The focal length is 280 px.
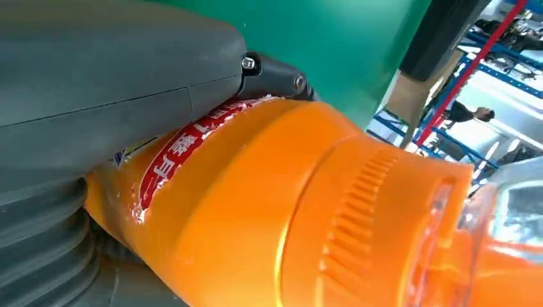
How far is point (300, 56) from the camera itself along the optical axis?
422 millimetres

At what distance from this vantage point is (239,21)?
0.30 metres

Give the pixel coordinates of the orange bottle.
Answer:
(269, 211)
